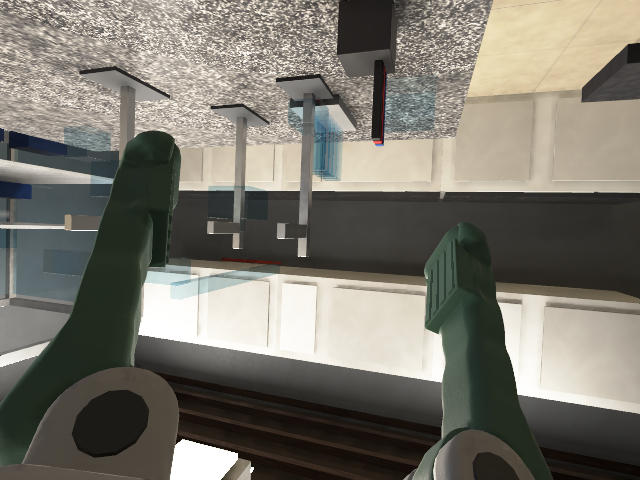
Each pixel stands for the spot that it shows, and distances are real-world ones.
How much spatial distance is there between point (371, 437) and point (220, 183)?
12.204 ft

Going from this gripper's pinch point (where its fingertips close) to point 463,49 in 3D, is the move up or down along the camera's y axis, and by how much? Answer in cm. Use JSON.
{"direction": "up", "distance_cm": 51.9}

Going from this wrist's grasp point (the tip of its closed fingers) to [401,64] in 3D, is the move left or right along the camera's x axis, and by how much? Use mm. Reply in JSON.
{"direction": "right", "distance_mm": 252}

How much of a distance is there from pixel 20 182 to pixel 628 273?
265.28 inches

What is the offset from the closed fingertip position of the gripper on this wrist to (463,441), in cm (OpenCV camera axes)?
(2.8, 4.9, -7.0)

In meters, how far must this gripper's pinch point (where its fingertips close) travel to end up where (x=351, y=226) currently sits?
4.768

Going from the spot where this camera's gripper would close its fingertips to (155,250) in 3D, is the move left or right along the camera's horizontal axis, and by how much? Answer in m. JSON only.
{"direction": "left", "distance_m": 0.045}

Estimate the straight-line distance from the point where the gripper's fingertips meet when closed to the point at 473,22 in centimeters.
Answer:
95.4

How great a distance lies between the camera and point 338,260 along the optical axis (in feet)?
16.221

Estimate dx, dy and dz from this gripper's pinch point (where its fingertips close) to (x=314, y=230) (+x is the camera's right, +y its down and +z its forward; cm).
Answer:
(-7.8, -12.6, 490.7)

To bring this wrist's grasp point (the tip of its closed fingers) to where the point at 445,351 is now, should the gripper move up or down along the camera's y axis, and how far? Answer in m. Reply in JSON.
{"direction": "down", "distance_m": 0.045}

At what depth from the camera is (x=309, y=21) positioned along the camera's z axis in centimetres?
86.8

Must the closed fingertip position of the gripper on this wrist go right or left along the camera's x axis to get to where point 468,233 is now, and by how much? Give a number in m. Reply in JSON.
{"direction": "right", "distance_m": 0.056}

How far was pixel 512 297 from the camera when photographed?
3.445m

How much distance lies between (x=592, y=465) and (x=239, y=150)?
5278 millimetres

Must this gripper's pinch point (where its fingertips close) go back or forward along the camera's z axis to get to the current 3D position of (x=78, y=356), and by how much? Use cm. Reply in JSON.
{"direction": "back", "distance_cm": 7.7}

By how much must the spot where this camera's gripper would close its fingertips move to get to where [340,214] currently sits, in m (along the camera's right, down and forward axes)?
(0.291, -0.349, 4.788)

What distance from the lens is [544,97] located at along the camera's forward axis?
10.937 ft

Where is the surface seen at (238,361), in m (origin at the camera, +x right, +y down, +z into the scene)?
(-1.274, 1.899, 5.451)

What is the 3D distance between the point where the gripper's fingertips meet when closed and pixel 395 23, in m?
0.875
